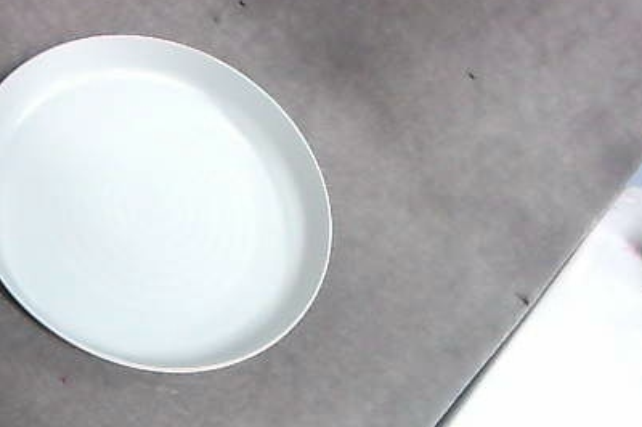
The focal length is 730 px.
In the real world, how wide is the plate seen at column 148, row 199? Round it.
19 centimetres

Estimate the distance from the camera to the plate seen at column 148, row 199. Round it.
37 centimetres

